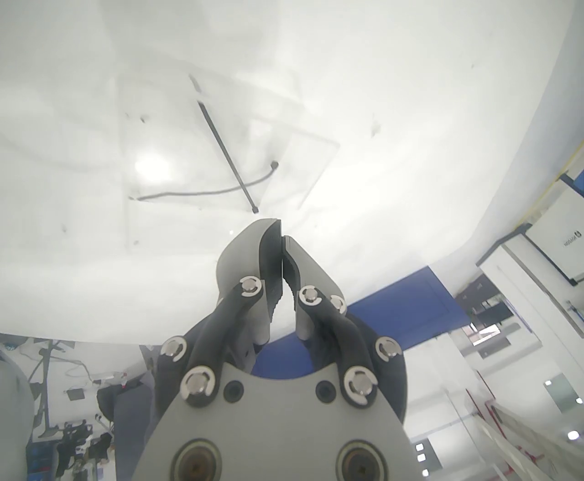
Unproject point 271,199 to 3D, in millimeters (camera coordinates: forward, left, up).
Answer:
(186, 10, 35)

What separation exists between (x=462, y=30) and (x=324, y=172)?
12.6 centimetres

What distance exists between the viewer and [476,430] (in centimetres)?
535.9

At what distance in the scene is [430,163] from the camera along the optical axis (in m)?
0.217

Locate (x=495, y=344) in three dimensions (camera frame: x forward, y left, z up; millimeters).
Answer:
(5173, -5420, -2677)

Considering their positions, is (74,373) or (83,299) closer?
(83,299)

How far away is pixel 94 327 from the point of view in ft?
0.821

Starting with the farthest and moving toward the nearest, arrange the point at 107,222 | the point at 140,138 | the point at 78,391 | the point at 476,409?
the point at 476,409 > the point at 78,391 > the point at 107,222 > the point at 140,138

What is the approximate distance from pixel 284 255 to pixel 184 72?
0.102 m

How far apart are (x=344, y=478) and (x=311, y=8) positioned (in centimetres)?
17.0

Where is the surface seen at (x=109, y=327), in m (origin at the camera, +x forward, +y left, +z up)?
(0.262, 0.218, -0.110)

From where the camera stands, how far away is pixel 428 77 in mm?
142

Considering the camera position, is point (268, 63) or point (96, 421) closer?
point (268, 63)

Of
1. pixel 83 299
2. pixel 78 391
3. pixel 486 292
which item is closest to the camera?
pixel 83 299

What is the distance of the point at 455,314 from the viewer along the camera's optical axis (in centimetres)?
53.7

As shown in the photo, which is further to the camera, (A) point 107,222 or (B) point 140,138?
(A) point 107,222

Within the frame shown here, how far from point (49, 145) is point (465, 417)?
8.934 metres

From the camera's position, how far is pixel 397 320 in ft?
1.895

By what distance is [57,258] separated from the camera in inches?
6.14

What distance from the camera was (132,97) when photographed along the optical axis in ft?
0.328

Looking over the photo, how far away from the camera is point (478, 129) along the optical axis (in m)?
0.199

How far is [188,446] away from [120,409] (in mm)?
3398

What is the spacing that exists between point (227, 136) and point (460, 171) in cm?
26.7
